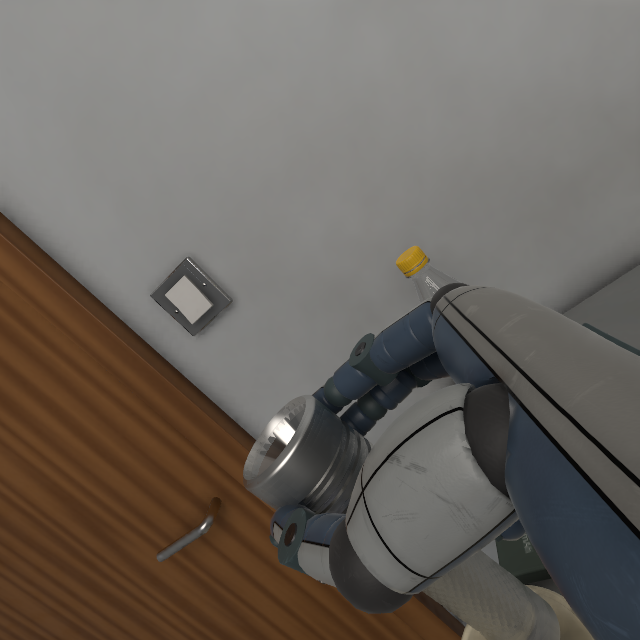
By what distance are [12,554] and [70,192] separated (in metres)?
0.738

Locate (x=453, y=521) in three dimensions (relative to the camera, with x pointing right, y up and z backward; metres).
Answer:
(0.025, -0.038, -0.077)

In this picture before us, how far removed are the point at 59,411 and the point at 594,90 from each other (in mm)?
847

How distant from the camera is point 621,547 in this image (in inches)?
1.94

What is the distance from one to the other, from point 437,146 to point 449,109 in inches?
1.57

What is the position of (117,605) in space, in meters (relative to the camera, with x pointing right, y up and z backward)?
(-0.418, -0.589, -0.835)

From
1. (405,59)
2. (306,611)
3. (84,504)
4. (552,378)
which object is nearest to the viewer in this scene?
(552,378)

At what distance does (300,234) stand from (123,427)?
42.4 centimetres

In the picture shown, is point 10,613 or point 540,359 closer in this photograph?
point 540,359

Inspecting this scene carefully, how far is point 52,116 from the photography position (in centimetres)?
50.0

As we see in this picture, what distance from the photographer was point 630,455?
53 mm

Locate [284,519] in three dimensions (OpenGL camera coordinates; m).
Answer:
(-0.012, -0.068, -0.139)

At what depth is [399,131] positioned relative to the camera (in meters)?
0.476

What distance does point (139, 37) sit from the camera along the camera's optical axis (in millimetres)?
460

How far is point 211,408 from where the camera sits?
0.633m

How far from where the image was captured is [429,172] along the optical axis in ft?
1.609

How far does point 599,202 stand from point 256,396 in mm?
531

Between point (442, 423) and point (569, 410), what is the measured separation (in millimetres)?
23

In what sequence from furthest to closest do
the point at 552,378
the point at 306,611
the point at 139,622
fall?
the point at 139,622 → the point at 306,611 → the point at 552,378

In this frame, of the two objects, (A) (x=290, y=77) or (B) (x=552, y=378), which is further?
(A) (x=290, y=77)

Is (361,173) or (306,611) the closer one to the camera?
(361,173)

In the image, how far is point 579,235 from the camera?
504 millimetres

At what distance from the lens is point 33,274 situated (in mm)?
547
